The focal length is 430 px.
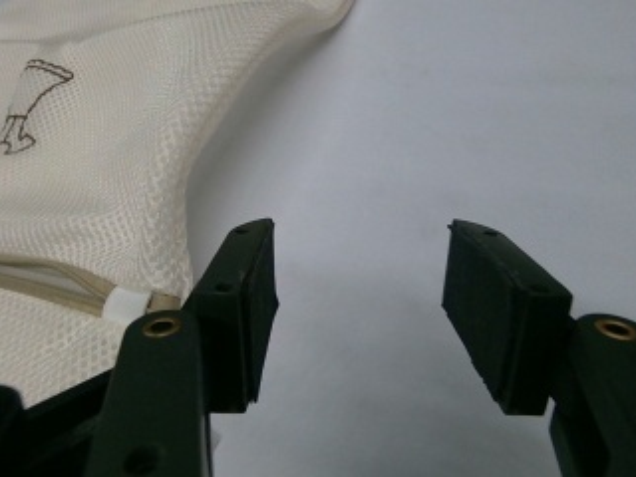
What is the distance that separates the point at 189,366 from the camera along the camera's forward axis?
61 millimetres

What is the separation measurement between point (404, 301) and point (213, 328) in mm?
100

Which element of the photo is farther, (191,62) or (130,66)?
(130,66)

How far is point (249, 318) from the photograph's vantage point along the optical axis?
76 mm

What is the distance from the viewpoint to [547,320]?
0.07 metres

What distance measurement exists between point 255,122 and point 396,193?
0.10m

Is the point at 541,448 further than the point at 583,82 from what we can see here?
No

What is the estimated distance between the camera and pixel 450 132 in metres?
0.21

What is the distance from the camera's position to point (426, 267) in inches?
6.58

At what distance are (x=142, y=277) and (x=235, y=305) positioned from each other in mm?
104

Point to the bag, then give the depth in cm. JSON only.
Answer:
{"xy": [30, 199], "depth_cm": 23.7}

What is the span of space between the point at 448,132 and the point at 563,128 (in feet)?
0.17

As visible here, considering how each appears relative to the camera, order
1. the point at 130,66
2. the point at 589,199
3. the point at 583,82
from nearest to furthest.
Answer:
the point at 589,199
the point at 583,82
the point at 130,66

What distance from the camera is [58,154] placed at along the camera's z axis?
261 mm

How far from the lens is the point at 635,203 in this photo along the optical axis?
0.542 feet

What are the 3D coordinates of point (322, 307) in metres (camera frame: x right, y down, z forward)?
(0.002, 0.026, 0.166)

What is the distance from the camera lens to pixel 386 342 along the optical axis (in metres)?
0.15

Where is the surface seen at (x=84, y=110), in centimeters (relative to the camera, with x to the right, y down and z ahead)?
(-15.0, -8.3, 27.8)
